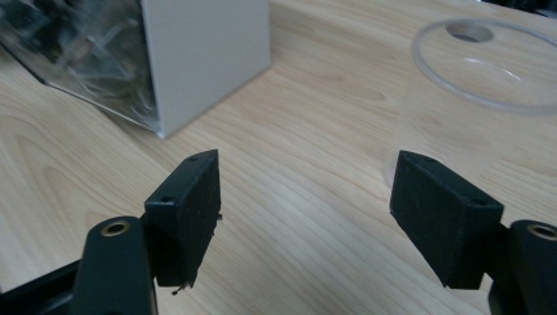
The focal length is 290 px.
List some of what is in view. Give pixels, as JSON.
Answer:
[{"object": "clear cup", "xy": [486, 99]}]

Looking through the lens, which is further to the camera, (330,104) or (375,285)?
(330,104)

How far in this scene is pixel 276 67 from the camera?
28.0 centimetres

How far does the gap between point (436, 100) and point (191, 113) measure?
17.4 centimetres

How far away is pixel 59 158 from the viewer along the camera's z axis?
214 mm

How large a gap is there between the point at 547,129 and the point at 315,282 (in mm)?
223

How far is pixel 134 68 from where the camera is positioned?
0.183 metres

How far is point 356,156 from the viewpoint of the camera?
0.688ft

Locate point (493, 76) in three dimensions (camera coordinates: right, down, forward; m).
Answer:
(0.106, -0.040, 0.140)

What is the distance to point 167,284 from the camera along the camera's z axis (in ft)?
0.239

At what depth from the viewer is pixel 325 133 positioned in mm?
225

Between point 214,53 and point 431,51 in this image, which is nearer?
point 431,51

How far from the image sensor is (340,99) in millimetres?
250

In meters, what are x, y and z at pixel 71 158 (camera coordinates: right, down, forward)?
(-0.156, 0.001, 0.214)

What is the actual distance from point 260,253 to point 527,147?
0.696ft

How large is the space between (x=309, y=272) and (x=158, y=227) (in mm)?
113

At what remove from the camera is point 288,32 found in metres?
0.323

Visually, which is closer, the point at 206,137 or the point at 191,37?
the point at 191,37
